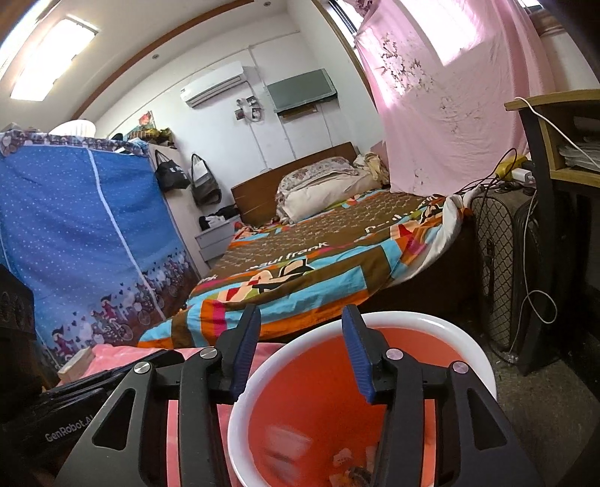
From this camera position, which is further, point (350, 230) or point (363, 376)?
point (350, 230)

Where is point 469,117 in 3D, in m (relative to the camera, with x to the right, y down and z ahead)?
(0.724, -0.559, 0.642)

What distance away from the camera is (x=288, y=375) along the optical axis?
27.9cm

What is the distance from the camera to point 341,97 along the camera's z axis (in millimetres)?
2083

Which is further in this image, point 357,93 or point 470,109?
point 357,93

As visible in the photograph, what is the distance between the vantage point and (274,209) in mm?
2403

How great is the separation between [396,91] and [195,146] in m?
2.254

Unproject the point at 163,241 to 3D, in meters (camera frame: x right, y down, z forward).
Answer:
(-1.022, -0.065, 1.552)

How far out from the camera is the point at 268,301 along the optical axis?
0.613 meters

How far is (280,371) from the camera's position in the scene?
0.907 ft

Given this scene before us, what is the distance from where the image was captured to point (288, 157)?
242.9cm

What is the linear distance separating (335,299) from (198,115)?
109.06 inches

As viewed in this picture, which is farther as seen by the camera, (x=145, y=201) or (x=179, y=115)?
(x=179, y=115)

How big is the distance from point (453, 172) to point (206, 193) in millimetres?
2361

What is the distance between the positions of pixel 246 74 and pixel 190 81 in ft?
2.486

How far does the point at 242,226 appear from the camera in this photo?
2.259 meters

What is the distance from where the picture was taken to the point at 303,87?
2.108 m
